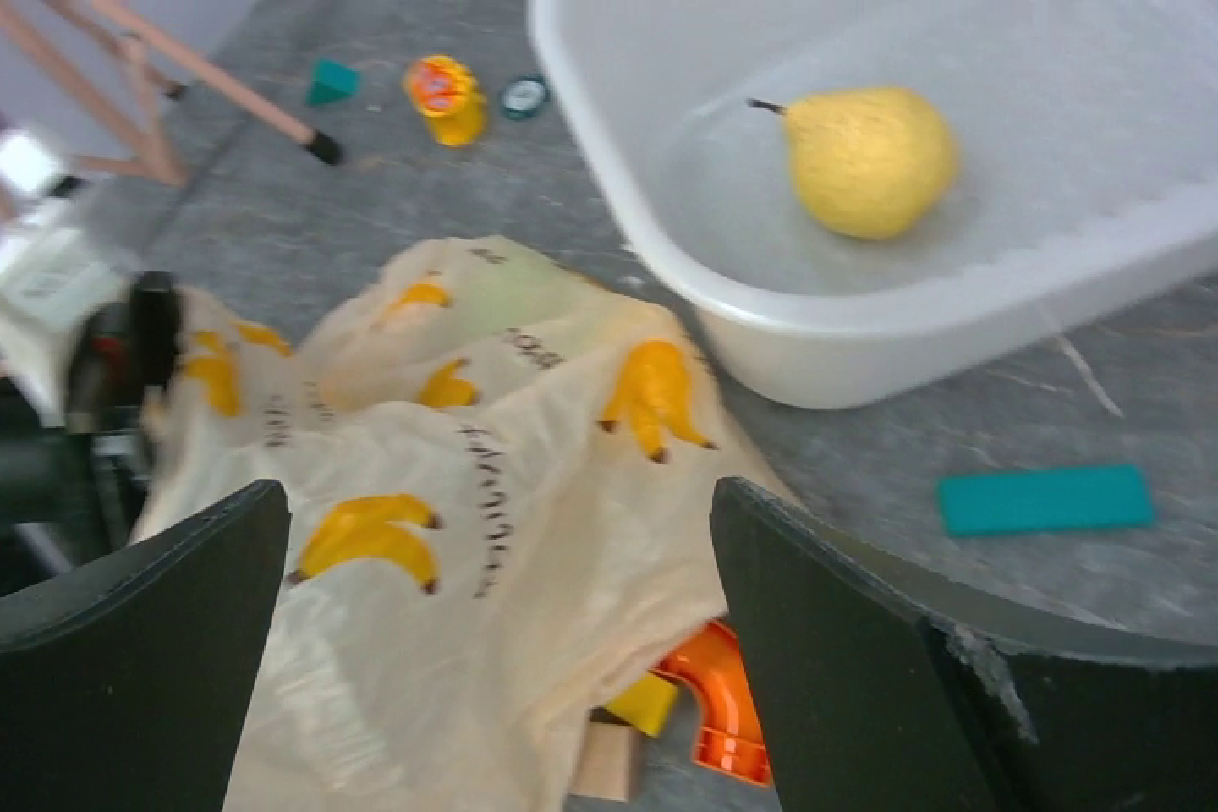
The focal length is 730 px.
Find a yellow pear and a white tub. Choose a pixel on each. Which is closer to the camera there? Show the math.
Yellow pear: pixel (870, 136), depth ≈ 34.1 cm
White tub: pixel (1075, 85), depth ≈ 38.3 cm
Depths: 34.1 < 38.3
Closer: yellow pear
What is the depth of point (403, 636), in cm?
23.3
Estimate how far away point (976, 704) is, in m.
0.066
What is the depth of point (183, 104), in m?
0.678
